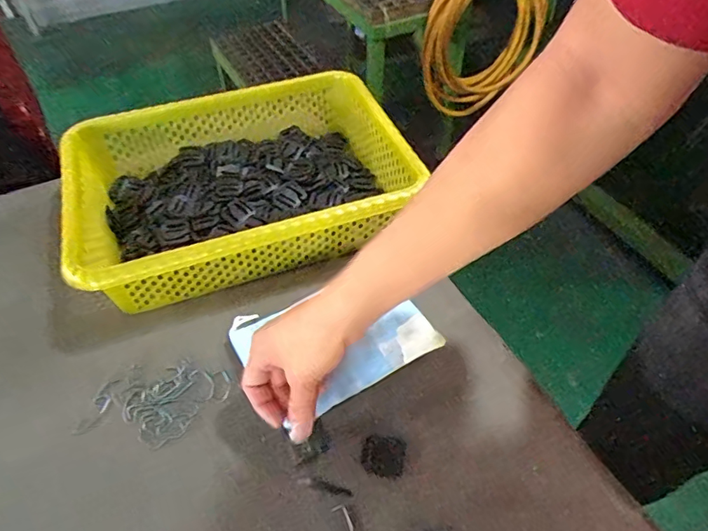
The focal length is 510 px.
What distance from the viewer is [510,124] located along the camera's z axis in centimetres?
30.6

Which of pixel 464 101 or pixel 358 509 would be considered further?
pixel 464 101

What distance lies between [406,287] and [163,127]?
411 mm

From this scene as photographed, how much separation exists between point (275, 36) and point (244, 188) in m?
1.327

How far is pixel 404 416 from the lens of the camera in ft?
1.434

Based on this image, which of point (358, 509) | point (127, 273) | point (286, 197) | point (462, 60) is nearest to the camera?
point (358, 509)

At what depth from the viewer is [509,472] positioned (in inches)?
16.28

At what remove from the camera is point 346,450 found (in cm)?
41.4

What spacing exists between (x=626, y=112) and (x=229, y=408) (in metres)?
0.380

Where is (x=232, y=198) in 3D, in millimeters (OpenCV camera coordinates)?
(-135, -75, 567)

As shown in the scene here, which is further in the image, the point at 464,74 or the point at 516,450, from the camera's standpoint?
the point at 464,74

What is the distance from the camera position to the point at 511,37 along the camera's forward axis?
1376 millimetres

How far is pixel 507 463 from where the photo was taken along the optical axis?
418 mm

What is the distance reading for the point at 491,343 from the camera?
1.597 feet

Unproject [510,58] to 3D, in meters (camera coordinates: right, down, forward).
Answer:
(0.430, -0.571, 1.399)

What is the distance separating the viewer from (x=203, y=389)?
461 mm

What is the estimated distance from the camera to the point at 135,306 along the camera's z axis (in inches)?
19.60

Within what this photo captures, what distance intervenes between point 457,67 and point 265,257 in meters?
1.073

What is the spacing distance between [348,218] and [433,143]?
3.490ft

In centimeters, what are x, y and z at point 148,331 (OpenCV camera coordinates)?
(-20.3, 6.6, 50.1)

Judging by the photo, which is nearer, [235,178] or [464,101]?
[235,178]

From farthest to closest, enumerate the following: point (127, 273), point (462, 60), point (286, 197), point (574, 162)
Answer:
point (462, 60)
point (286, 197)
point (127, 273)
point (574, 162)

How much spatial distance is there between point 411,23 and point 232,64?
659mm
